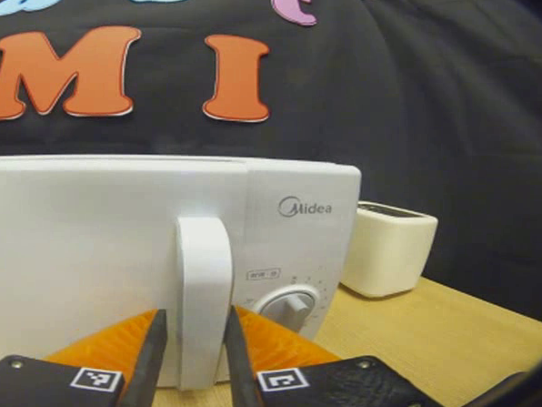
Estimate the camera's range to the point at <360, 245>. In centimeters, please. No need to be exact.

about 38 cm

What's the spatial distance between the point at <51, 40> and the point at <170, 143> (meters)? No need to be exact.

about 0.43 m

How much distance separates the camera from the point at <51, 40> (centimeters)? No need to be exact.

about 43 cm

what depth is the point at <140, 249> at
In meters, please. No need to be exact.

about 0.12 m

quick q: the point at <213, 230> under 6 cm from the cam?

no

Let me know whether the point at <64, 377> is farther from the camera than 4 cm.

yes

